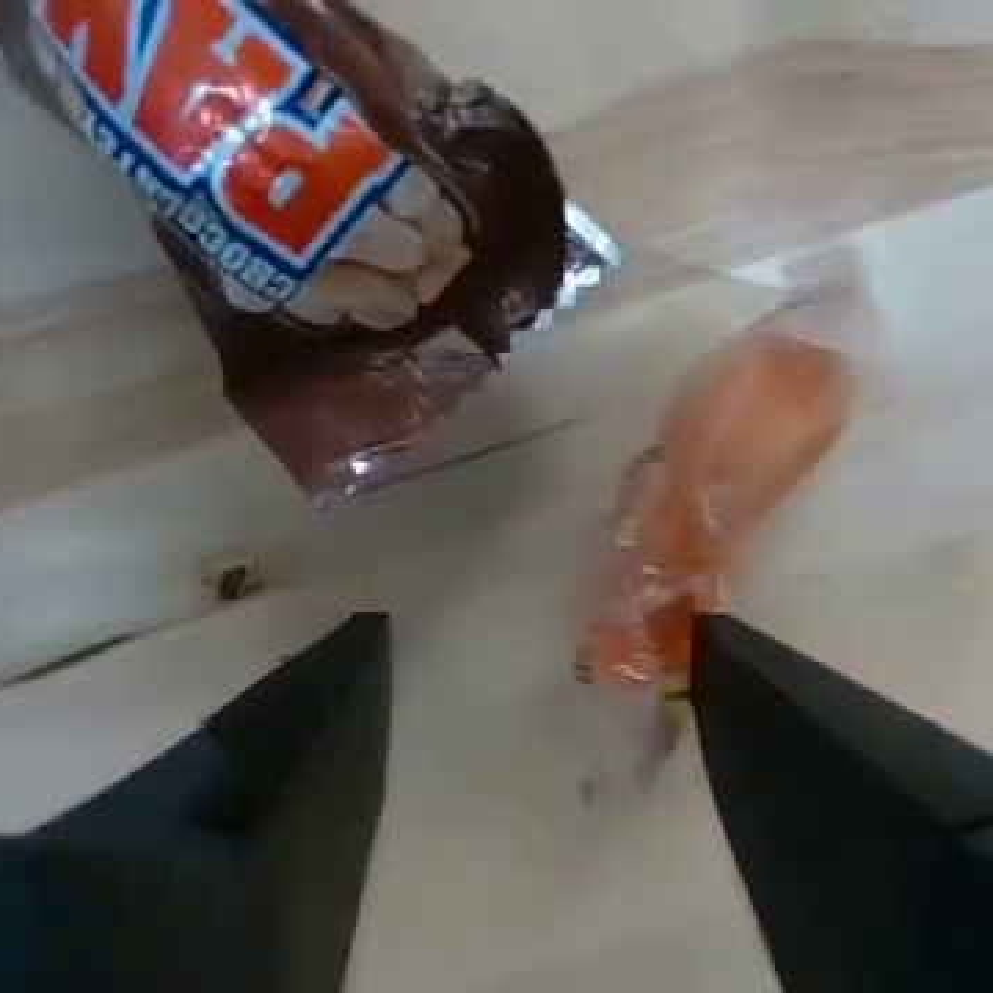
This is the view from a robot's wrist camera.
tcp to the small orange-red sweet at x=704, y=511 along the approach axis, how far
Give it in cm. 0.6
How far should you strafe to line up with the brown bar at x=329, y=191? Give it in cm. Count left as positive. +2.1
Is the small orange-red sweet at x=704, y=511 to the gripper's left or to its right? right
